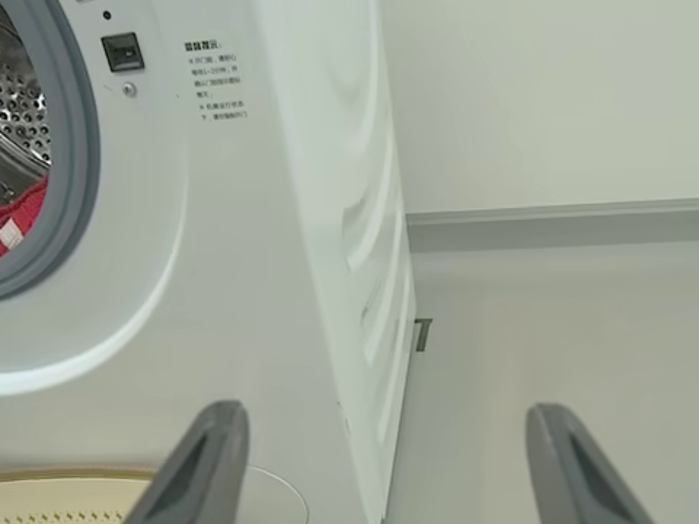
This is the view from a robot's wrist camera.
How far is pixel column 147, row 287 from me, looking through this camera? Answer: Approximately 51.3cm.
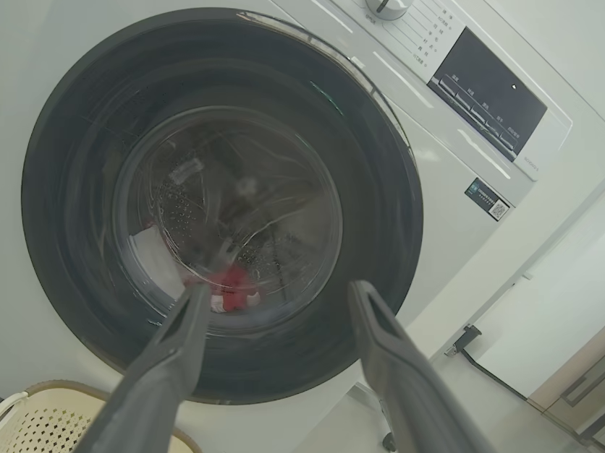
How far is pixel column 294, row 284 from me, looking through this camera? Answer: Approximately 49.9cm.
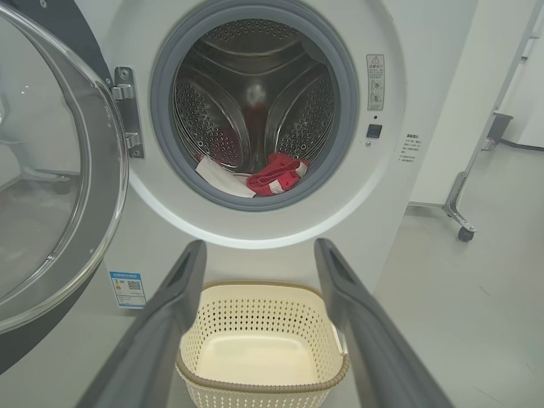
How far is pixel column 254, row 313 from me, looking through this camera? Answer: Approximately 55.7cm.
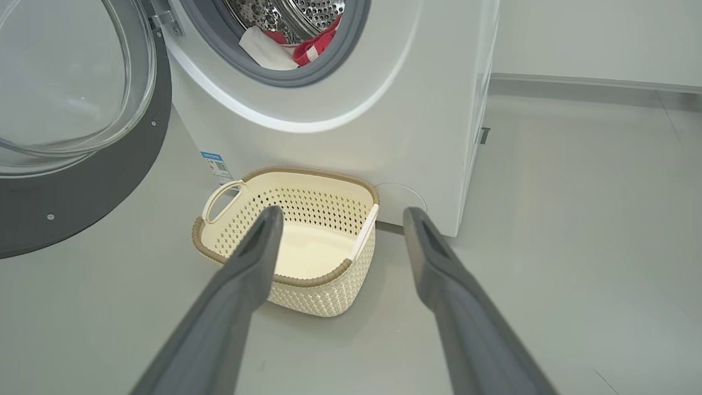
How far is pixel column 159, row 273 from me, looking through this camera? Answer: Approximately 60.2cm.
